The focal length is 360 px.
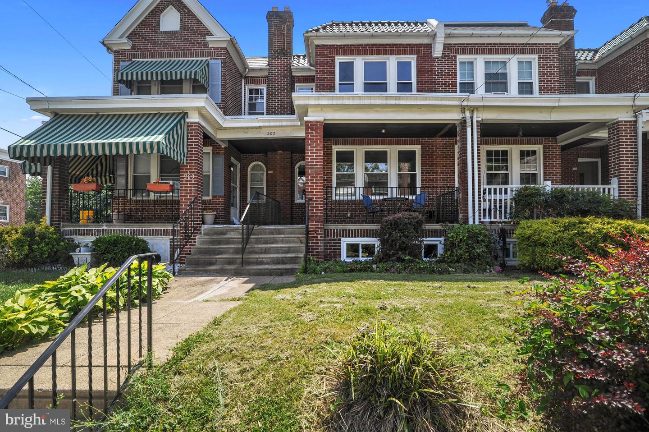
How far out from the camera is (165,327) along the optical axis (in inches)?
165

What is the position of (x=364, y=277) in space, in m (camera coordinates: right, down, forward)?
(0.79, 1.22, 7.08)

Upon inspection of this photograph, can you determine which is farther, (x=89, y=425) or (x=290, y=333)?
(x=290, y=333)

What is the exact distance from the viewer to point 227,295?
19.6ft

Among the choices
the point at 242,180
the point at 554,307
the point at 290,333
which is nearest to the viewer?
the point at 554,307

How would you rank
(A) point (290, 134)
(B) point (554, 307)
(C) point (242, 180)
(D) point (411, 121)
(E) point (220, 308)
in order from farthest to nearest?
(C) point (242, 180) > (A) point (290, 134) > (D) point (411, 121) > (E) point (220, 308) > (B) point (554, 307)

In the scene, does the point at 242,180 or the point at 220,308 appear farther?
the point at 242,180

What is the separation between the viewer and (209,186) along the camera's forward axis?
12.1 m

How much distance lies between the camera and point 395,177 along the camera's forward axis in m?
12.2

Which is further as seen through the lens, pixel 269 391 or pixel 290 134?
pixel 290 134

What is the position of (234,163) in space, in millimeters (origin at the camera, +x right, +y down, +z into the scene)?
(-3386, -1984, 13367)

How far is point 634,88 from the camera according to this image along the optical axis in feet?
42.6

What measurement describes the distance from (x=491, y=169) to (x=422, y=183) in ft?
8.07

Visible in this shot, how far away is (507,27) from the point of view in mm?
13523

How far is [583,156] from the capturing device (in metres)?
14.4

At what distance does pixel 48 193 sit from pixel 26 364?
904cm

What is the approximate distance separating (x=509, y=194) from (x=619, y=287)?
8.56 meters

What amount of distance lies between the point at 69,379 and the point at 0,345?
119 cm

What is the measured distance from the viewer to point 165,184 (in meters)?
10.7

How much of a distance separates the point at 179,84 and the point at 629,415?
1447 centimetres

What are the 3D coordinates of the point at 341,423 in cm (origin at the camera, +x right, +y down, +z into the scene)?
(12, 152, 261)

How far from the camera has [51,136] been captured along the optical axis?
9266mm

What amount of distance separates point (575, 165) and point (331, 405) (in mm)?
15037
